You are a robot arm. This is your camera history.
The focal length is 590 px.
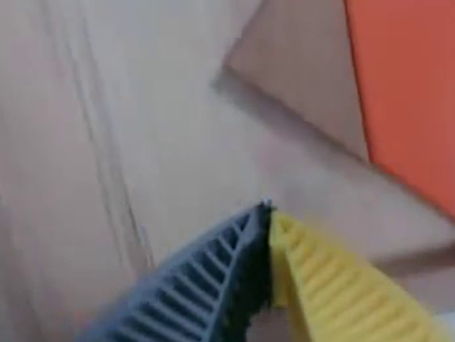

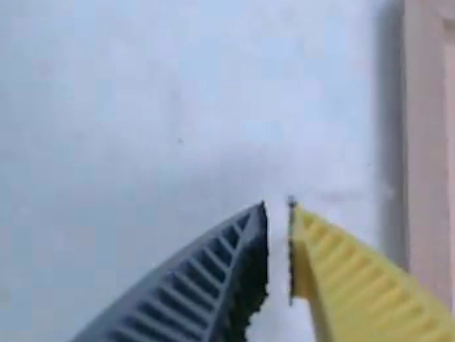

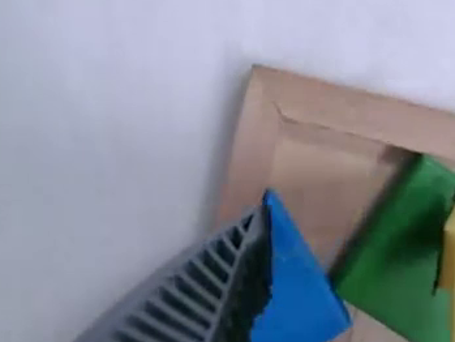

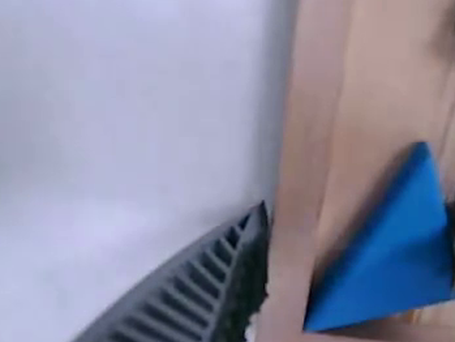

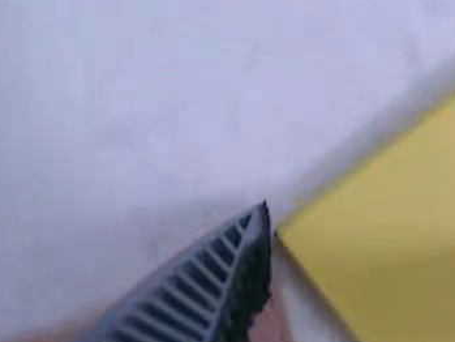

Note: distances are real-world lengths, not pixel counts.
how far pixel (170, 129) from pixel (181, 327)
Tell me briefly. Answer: About 4.6 cm, straight-line.
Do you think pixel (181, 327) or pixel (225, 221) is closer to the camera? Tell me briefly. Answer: Closer: pixel (181, 327)
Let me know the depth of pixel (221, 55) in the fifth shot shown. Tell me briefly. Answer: Approximately 12.3 cm.
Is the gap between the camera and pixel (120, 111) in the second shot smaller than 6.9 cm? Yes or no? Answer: no
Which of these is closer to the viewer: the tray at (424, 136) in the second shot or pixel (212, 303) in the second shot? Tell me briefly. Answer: Going with pixel (212, 303) in the second shot.
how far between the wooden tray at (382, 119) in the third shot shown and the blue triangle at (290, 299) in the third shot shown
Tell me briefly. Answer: About 4.4 cm apart.
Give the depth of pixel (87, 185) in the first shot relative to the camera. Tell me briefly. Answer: 12.9 cm.
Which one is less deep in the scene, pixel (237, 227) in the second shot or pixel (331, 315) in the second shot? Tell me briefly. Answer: Looks like pixel (331, 315) in the second shot.
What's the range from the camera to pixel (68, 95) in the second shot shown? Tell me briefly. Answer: About 15.3 cm.
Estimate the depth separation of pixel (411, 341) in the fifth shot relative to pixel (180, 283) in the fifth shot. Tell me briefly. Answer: It's 2.5 cm deeper.
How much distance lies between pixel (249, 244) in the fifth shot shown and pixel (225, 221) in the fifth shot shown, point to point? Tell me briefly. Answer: Best guess: 1.7 cm.
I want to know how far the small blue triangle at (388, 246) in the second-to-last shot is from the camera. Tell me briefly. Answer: About 11.5 cm from the camera.
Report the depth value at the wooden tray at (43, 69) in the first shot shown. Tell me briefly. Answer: Looks like 12.3 cm.
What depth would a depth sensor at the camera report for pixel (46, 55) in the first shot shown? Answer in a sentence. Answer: Pixel (46, 55) in the first shot shown sits about 12.3 cm away.
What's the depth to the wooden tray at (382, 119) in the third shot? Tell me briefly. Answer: Somewhere near 12.3 cm.
